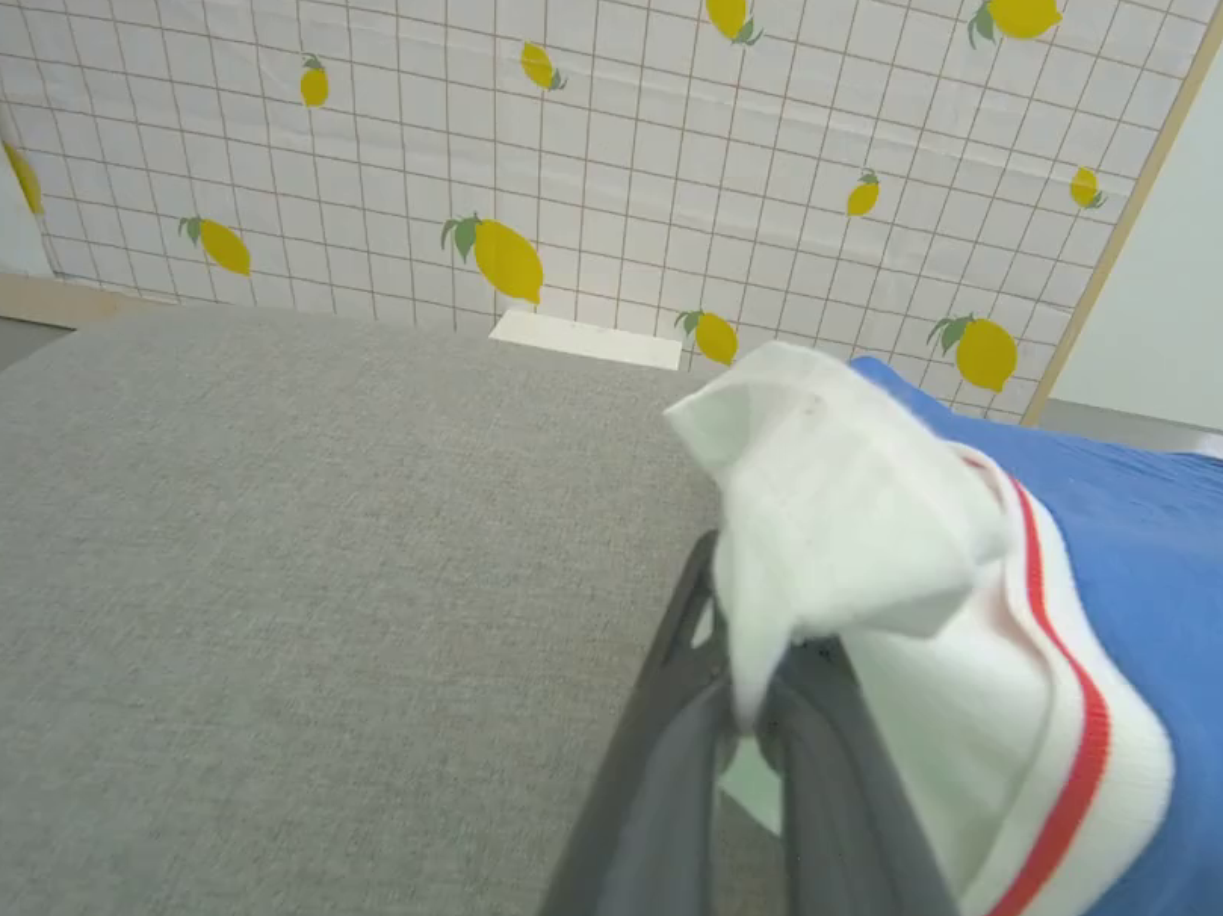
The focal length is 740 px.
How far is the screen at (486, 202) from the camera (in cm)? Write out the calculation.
Actual size ≈ 126.2 cm
Edge pixels: (44, 202), (1140, 202)
Apparent size = 1140 - 44 = 1096 px
Distance = focal length · actual size / apparent size = 740 · 126.2 / 1096 = 85.2 cm
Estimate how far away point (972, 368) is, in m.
0.938
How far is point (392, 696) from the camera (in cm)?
20.9
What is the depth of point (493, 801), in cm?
19.1
